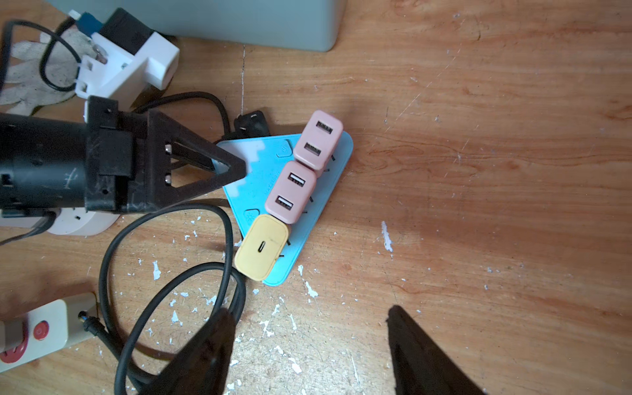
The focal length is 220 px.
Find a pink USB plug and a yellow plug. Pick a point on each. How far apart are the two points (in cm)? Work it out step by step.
Pink USB plug: at (321, 135), depth ~ 16.5 cm
Yellow plug: at (264, 242), depth ~ 16.0 cm
Gap across the image ~ 8.4 cm
Depth gap = 16.5 - 16.0 = 0.5 cm
Distance = sqrt(gap across the image**2 + depth gap**2) = sqrt(8.4**2 + 0.5**2) = 8.4 cm
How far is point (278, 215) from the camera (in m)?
0.16
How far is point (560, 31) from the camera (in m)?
0.23
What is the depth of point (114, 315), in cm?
25.0
